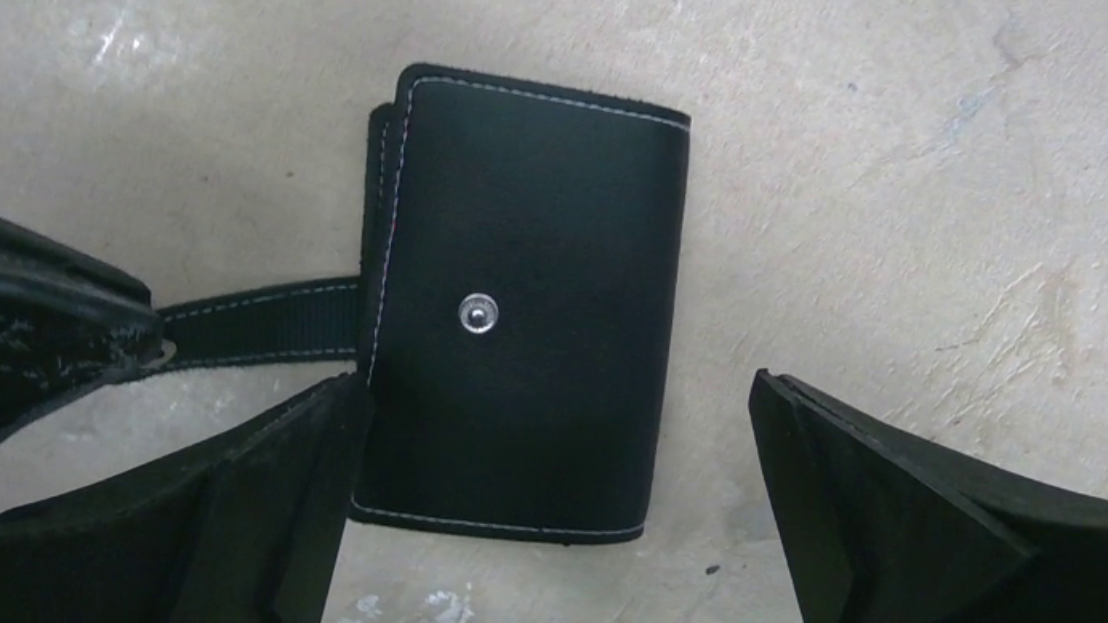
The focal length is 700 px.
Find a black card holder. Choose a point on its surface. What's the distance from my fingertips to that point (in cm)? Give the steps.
Where the fingertips would meet: pixel (561, 372), depth ~ 14.8 cm
Black card holder: pixel (525, 173), depth ~ 15.6 cm
Forward = object depth - fingertip depth = 15.6 - 14.8 = 0.8 cm
Right of the fingertips ~ -0.8 cm
Down from the fingertips ~ -4.3 cm
Distance = sqrt(forward**2 + right**2 + down**2) = sqrt(0.8**2 + (-0.8)**2 + (-4.3)**2) = 4.4 cm
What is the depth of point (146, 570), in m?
0.073
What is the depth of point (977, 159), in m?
0.198
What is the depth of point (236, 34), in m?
0.167
